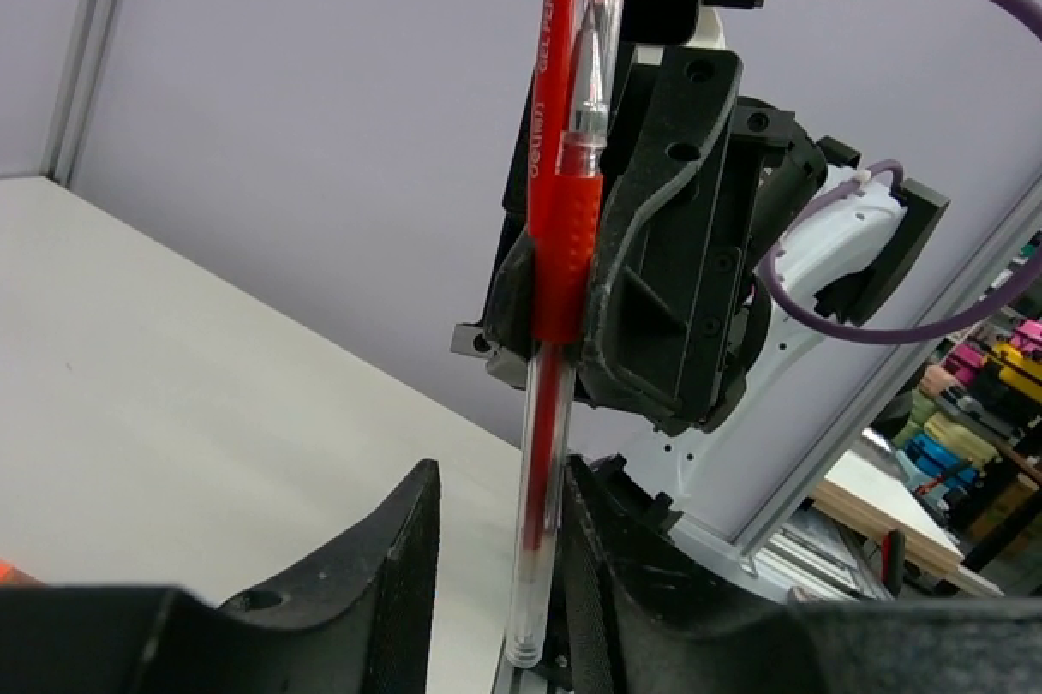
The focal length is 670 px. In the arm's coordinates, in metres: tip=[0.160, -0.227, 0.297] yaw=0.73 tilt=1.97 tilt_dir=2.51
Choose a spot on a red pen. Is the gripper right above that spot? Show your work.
Red pen: pixel (574, 64)
Going straight down, the gripper lands at: (496, 472)
Gap right in the picture ≈ -0.024 m (measured parallel to the ground, though from here the point appears right of the landing spot)
Gap up in the picture ≈ 0.004 m
Picture right, in the arm's axes = (cos(yaw), sin(yaw)) = (cos(0.73), sin(0.73)) = (0.745, 0.667)
Picture up, in the arm's axes = (-sin(yaw), cos(yaw)) = (-0.667, 0.745)
Move = gap right · picture right + gap up · picture up = -0.024 · (0.745, 0.667) + 0.004 · (-0.667, 0.745) = (-0.021, -0.013) m
Goal = tip + move = (0.160, -0.227) + (-0.021, -0.013) = (0.139, -0.240) m
Distance to move = √((-0.021)² + (-0.013)²) = 0.025 m
Lined up (within 0.02 m)? 0.025 ≥ 0.02, so no
